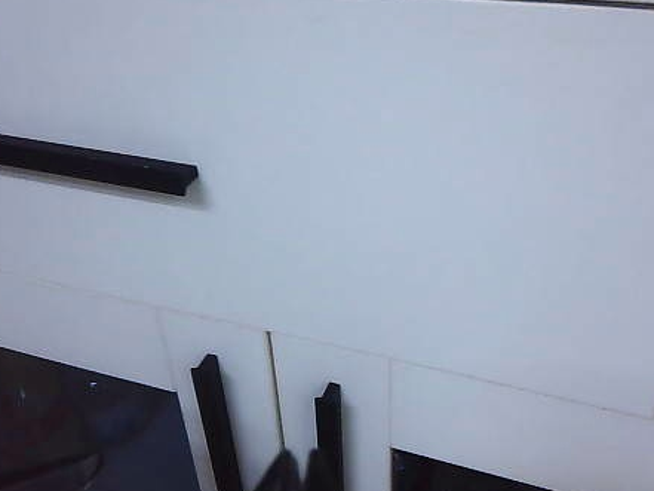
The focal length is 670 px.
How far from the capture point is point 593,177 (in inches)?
9.96

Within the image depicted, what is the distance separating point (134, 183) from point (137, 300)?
0.315ft

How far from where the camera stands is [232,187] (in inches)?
12.58

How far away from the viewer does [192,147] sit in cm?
31.4

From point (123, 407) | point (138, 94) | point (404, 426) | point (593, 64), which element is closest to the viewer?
point (593, 64)

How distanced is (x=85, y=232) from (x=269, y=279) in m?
0.107

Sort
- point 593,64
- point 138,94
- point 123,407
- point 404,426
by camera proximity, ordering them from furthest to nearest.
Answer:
point 123,407 → point 404,426 → point 138,94 → point 593,64

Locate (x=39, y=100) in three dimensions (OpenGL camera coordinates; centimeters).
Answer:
(-13.7, 7.0, -32.8)

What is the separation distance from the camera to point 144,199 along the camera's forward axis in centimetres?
34.4

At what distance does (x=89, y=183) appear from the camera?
0.350 m

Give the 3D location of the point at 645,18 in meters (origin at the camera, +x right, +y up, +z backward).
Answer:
(0.105, 0.075, -0.214)

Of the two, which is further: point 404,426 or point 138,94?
point 404,426

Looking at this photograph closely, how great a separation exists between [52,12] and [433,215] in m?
0.188

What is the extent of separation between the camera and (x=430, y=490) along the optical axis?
41.1 centimetres

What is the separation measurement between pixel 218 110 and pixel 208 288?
11.0 centimetres

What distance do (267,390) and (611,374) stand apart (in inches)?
7.58

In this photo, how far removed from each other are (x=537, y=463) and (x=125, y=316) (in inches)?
9.68

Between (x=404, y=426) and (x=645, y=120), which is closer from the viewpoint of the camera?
(x=645, y=120)

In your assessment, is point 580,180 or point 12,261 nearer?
point 580,180

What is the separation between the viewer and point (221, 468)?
0.450 metres

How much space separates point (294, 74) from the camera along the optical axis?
0.893ft

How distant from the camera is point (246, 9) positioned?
26.3cm

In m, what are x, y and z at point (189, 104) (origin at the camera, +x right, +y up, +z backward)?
(-0.061, 0.063, -0.300)
